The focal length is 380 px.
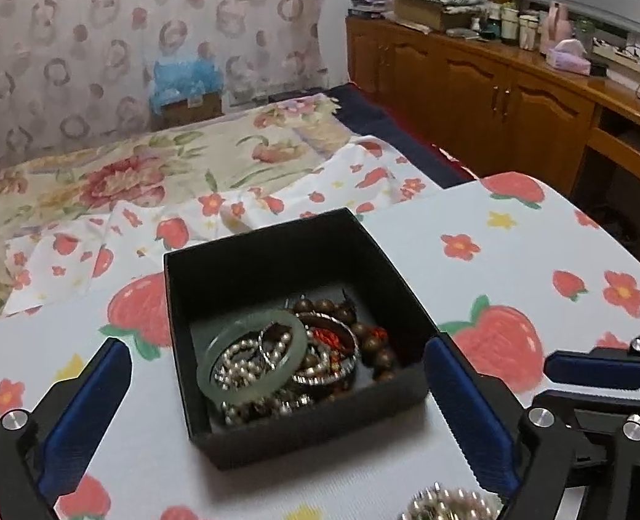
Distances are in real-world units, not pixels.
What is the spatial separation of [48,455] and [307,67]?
7.206ft

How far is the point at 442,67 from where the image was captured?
4.765 feet

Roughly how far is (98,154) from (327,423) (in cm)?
126.0

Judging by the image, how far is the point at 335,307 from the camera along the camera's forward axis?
0.254m

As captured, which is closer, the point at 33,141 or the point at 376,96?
the point at 33,141

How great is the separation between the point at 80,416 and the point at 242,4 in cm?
207.1

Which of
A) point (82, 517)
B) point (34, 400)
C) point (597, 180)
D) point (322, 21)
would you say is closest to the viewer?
point (82, 517)

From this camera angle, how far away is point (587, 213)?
48.83 inches

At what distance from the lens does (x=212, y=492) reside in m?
0.171

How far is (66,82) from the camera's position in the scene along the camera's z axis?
1.418m

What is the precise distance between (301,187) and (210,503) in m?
0.734

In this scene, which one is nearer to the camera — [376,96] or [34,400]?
[34,400]

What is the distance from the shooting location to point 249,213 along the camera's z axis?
68.4 cm

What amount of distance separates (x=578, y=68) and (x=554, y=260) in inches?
47.78

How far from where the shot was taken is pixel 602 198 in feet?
3.994

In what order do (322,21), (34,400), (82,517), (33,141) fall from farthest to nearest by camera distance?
(322,21) → (33,141) → (34,400) → (82,517)

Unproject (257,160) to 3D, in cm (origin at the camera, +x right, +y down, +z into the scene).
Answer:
(-17.2, -27.8, 102.3)

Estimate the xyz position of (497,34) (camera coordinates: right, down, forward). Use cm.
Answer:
(85.9, -101.5, 138.9)

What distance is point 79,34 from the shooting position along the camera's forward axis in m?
1.311

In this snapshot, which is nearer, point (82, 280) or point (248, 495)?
point (248, 495)

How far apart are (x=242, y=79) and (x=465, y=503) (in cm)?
208.5

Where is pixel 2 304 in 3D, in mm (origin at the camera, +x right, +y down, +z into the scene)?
(-647, 107, 575)

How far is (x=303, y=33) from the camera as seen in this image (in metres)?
1.813
